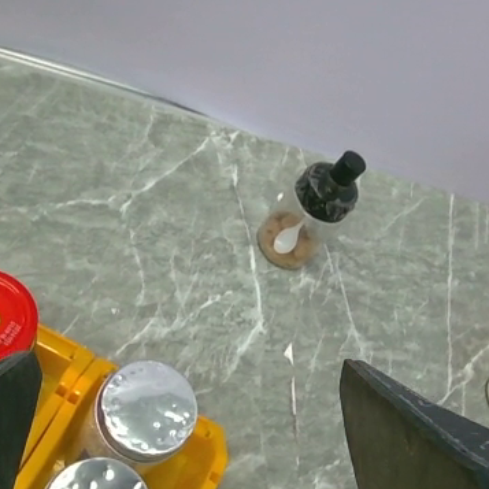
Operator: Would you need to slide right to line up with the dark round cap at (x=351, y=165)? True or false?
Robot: True.
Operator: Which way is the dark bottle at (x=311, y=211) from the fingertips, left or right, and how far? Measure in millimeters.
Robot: From here, 97 millimeters right.
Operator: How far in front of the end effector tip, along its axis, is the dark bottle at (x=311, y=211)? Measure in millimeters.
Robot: 311 millimeters from the fingertips.
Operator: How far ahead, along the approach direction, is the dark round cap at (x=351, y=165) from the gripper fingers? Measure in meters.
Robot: About 0.323 meters.
